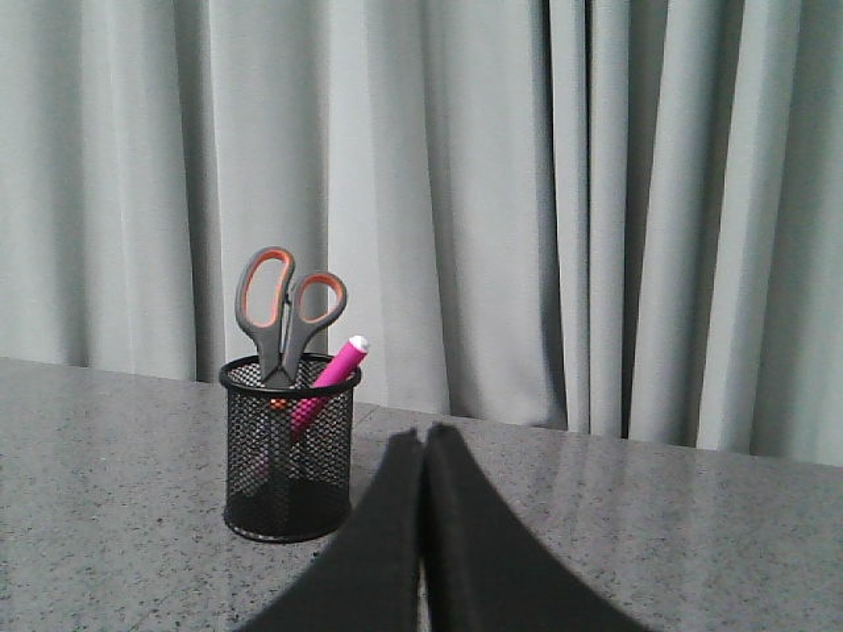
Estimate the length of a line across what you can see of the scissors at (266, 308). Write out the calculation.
True span: about 6.3 cm
Opposite edges: (237, 288), (311, 338)
Span in the image = sqrt((311 - 237)^2 + (338 - 288)^2) = 89 px
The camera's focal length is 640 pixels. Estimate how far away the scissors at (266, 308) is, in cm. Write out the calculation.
Depth = focal length * true span / span in the image = 640 * 6.3 / 89 = 45.3 cm
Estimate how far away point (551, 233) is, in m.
0.610
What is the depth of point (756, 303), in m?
0.569
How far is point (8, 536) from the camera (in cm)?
38.4
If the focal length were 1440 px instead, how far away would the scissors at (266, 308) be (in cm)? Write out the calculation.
Depth = focal length * true span / span in the image = 1440 * 6.3 / 89 = 101.9 cm
